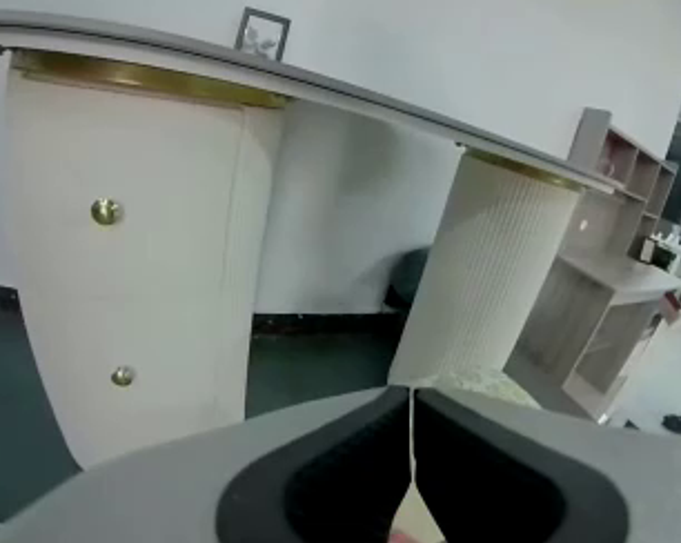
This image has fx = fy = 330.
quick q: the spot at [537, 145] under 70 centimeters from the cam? no
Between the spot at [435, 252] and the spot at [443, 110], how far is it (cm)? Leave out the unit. 46.6
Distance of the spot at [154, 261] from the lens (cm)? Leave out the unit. 36.8
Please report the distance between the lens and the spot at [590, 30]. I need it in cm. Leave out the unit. 85.6
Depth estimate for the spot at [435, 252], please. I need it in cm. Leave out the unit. 75.4
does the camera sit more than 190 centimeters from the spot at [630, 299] no
